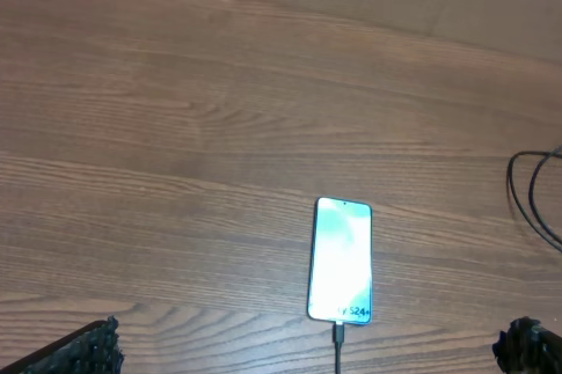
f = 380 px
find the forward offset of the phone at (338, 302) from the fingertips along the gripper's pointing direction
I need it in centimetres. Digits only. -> 27.9
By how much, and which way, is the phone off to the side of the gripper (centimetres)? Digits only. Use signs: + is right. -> 4.6
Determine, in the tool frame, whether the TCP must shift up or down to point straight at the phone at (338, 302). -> down
